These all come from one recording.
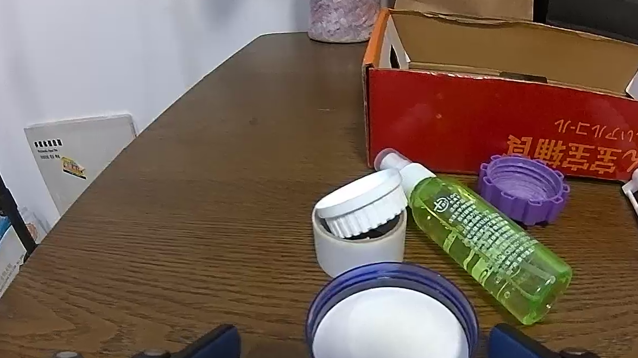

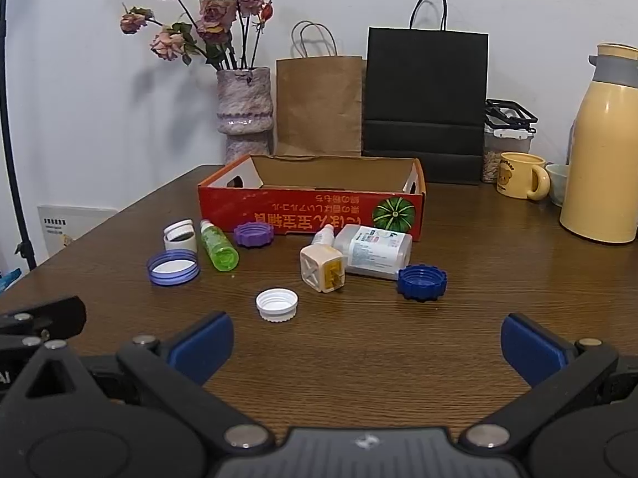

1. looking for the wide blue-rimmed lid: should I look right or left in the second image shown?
left
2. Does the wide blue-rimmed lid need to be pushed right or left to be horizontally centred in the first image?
left
